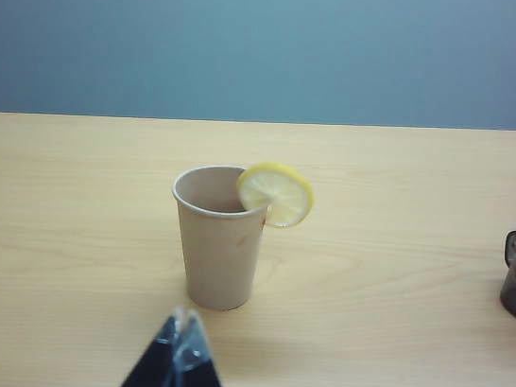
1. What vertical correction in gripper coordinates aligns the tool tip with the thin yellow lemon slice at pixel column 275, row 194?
down 0.081 m
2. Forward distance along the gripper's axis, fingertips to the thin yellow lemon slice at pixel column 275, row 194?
0.180 m
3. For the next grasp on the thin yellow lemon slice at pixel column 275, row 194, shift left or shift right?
right
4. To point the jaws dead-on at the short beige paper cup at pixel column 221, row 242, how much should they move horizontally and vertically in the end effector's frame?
right 0.008 m, down 0.109 m
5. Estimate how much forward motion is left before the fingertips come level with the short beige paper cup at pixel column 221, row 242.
0.164 m
